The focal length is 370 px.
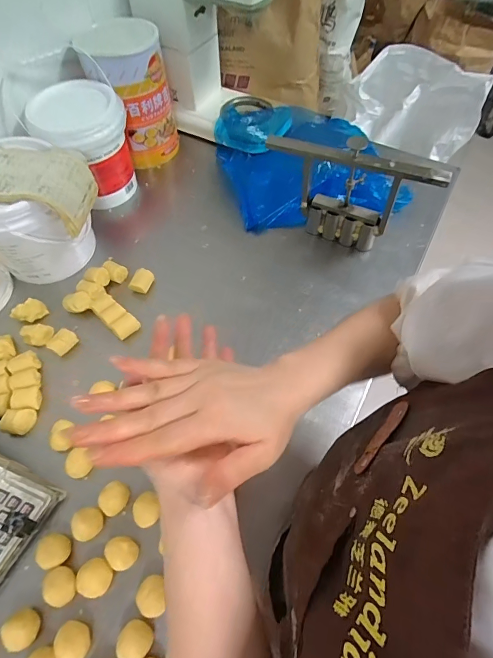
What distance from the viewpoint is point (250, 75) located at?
1030 millimetres

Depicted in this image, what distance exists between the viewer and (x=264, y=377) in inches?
12.02

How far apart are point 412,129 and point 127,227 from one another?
0.875 metres

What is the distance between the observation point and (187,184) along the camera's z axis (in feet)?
3.013

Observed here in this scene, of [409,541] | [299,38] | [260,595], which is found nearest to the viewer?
[409,541]

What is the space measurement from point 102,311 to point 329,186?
0.633m

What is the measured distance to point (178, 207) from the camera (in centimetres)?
88.8

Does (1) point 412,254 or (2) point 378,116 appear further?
(2) point 378,116

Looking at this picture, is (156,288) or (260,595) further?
(156,288)

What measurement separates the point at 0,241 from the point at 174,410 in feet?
1.887

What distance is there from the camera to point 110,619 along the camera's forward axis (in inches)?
19.44

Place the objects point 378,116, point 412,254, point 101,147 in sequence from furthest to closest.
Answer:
point 378,116 > point 412,254 > point 101,147

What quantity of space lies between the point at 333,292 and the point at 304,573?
22.36 inches

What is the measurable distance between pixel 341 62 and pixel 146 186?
0.888m

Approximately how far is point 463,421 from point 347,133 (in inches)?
39.95

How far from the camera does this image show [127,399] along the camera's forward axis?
0.885 feet

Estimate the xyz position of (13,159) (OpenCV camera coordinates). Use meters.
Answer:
(-0.414, -0.301, 0.659)

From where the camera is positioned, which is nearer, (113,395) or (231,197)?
(113,395)

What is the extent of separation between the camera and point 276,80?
1.037 m

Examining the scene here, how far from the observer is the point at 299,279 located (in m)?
0.779

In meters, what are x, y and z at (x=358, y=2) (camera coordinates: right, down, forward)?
(0.348, -1.010, 1.148)

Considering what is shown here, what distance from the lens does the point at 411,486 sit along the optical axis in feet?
0.759

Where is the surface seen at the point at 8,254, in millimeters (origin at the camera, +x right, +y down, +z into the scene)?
(-440, -138, 686)
